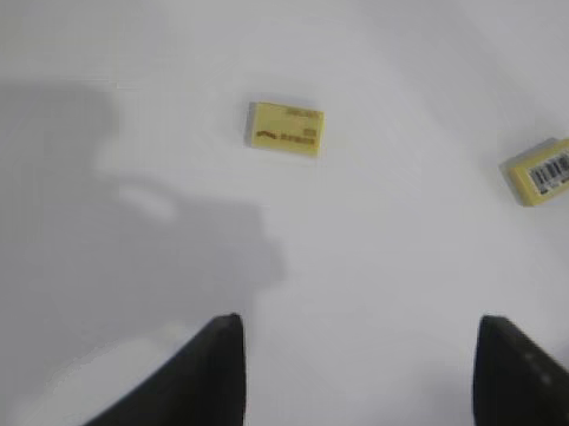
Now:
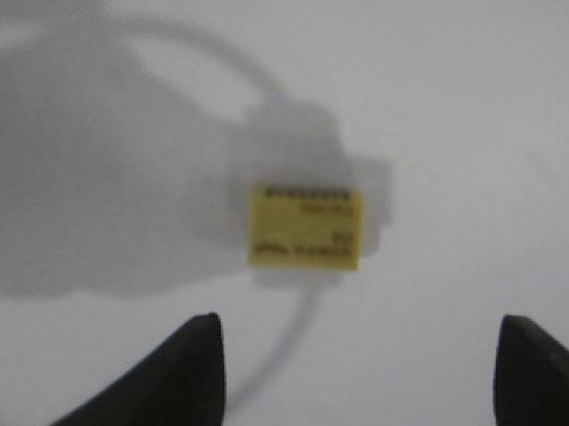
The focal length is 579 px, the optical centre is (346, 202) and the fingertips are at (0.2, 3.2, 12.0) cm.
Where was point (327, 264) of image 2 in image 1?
[300, 149]
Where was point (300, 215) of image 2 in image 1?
[285, 115]
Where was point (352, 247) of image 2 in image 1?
[315, 139]
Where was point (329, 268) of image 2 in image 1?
[301, 152]
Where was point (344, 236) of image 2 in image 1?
[310, 131]
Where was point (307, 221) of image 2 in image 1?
[289, 119]
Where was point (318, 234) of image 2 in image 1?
[295, 128]
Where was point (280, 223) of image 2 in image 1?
[272, 119]
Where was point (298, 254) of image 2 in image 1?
[282, 139]
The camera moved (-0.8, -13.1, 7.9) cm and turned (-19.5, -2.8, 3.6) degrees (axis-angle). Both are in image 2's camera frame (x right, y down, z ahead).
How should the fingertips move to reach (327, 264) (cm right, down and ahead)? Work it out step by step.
Same point in image 1: (300, 149)
Lens distortion: small
Without the rotation = (300, 149) rotated by (19.5, 2.8, -3.6) degrees = (315, -62)
Disparity in y = -62 − 264 = -326 px
Pixels from centre = -62 − 202 = -264 px
Depth = (focal length × move down − pixels from centre × move ahead) ÷ disparity = (579 × (-13.1) − (-264) × 7.9) ÷ (-326) = (-7584.9 − (-2085.6)) ÷ (-326) = -5499.3 ÷ (-326) = 16.9 cm
Right of the camera = (x − centre x) × depth ÷ focal length = (327 − 346) × 16.9 ÷ 579 = -0.6 cm
Down from the camera = (y − centre y) × depth ÷ focal length = (264 − 202) × 16.9 ÷ 579 = 1.8 cm
From the fingertips = (right, down, depth) − fingertips = (-0.6, 1.8, 16.9) − (0.2, 3.2, 12.0) = (-0.8, -1.4, 4.9) cm
Between the fingers? no
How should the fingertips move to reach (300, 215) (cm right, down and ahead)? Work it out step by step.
Same point in image 1: (285, 115)
Lens distortion: small
Without the rotation = (285, 115) rotated by (19.5, 2.8, -3.6) degrees = (296, -102)
Disparity in y = -102 − 215 = -317 px
Pixels from centre = -102 − 202 = -304 px
Depth = (focal length × move down − pixels from centre × move ahead) ÷ disparity = (579 × (-13.1) − (-304) × 7.9) ÷ (-317) = (-7584.9 − (-2401.6)) ÷ (-317) = -5183.3 ÷ (-317) = 16.4 cm
Right of the camera = (x − centre x) × depth ÷ focal length = (300 − 346) × 16.4 ÷ 579 = -1.3 cm
Down from the camera = (y − centre y) × depth ÷ focal length = (215 − 202) × 16.4 ÷ 579 = 0.4 cm
From the fingertips = (right, down, depth) − fingertips = (-1.3, 0.4, 16.4) − (0.2, 3.2, 12.0) = (-1.5, -2.8, 4.4) cm
Between the fingers? no
